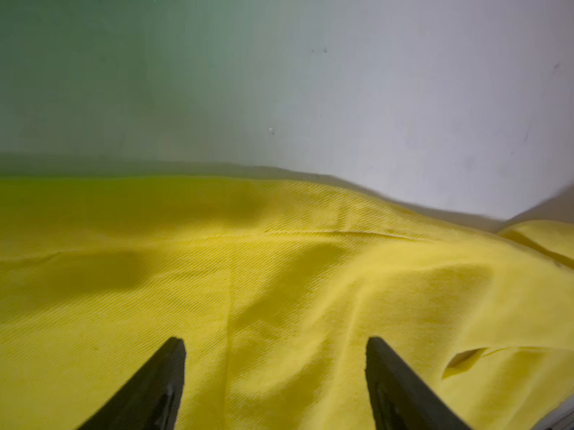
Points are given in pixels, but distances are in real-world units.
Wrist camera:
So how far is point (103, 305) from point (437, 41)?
22.5cm
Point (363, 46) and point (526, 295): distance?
25.5cm
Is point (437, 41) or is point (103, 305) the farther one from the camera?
Point (437, 41)
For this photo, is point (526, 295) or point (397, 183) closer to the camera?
Point (397, 183)
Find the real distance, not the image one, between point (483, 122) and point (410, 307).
13.5cm
